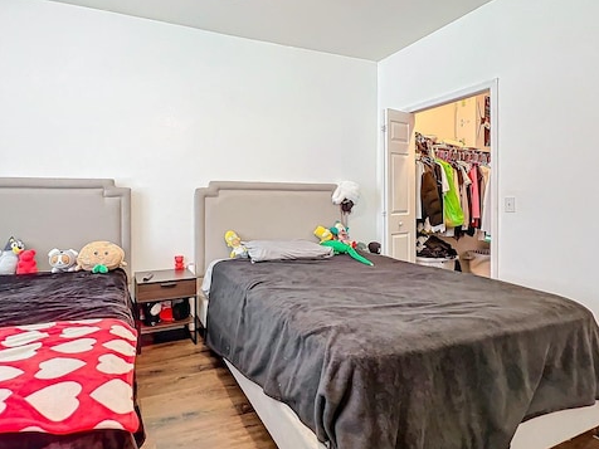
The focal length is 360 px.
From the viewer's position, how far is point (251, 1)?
8.71 feet

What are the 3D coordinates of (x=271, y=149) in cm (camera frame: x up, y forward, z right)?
(74, 346, -29)

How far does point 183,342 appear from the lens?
2.82 m

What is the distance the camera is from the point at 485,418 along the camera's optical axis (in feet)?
4.60

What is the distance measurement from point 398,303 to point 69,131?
2.67m

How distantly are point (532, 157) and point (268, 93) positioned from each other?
2.21 m

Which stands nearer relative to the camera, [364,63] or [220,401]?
[220,401]

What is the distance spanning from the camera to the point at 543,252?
8.87 ft

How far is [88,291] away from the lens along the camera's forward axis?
6.28 ft

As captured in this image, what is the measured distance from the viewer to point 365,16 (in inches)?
118

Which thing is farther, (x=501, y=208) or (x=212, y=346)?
(x=501, y=208)

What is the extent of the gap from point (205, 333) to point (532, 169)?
267 centimetres

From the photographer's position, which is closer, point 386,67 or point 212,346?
point 212,346

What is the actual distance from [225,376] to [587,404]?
1.81 m

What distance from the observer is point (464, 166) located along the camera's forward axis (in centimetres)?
465

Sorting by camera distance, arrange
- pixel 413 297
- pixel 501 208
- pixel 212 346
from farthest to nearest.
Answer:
pixel 501 208, pixel 212 346, pixel 413 297

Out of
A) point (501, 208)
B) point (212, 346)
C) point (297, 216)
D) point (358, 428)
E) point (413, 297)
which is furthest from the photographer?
point (297, 216)

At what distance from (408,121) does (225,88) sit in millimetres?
1882

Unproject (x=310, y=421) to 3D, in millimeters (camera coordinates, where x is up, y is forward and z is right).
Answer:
(-695, 1320, 29)

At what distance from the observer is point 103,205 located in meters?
2.67

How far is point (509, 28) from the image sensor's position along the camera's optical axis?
9.20ft

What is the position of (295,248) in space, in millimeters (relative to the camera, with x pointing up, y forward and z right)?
(-191, 2995, -53)

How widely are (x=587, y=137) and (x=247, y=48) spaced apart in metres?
2.68
